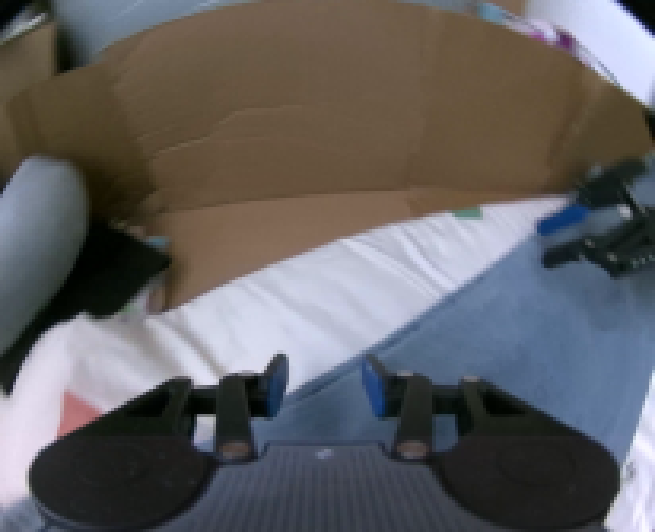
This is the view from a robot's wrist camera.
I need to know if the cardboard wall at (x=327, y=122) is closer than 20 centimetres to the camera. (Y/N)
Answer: N
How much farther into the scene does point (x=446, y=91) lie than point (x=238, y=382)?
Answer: The additional distance from the camera to point (x=446, y=91), beyond point (x=238, y=382), is 14.6 centimetres.
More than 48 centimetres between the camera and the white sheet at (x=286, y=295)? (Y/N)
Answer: N
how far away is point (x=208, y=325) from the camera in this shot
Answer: Point (x=208, y=325) is at a depth of 19.9 centimetres.
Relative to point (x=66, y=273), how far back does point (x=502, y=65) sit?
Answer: Taking point (x=66, y=273) as the reference, point (x=502, y=65) is farther away by 2.8 centimetres.
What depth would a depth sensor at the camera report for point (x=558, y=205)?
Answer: The z-distance from the camera to point (x=558, y=205) is 27.0 centimetres.
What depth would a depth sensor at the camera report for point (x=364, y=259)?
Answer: In this image, the depth of point (x=364, y=259) is roughly 23.1 centimetres.
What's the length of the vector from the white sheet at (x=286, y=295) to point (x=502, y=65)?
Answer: The distance of the white sheet at (x=286, y=295) from point (x=502, y=65) is about 30.1 centimetres.
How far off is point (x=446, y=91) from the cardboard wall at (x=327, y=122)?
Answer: The Euclidean distance from the cardboard wall at (x=327, y=122) to point (x=446, y=91) measures 12.4 centimetres.
